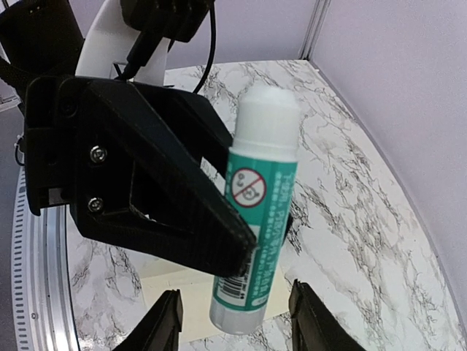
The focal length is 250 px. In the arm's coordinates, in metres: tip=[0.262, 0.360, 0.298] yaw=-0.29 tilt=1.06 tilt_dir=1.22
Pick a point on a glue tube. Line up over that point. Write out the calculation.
Glue tube: pixel (261, 167)
Where the gripper would land: (230, 301)
Gap right in the picture ≈ 0.001 m
Gap up in the picture ≈ 0.025 m
Picture right, in the arm's axes = (cos(yaw), sin(yaw)) = (cos(-0.29), sin(-0.29)) = (0.958, -0.286)
Picture up, in the arm's axes = (-sin(yaw), cos(yaw)) = (0.286, 0.958)
Move = gap right × picture right + gap up × picture up = 0.001 × (0.958, -0.286) + 0.025 × (0.286, 0.958) = (0.008, 0.024) m
New position = tip + move = (0.262, 0.360) + (0.008, 0.024) = (0.270, 0.384) m
Distance to move = √(0.008² + 0.024²) = 0.025 m
Lined up before moving (within 0.02 m)? 0.025 ≥ 0.02, so no
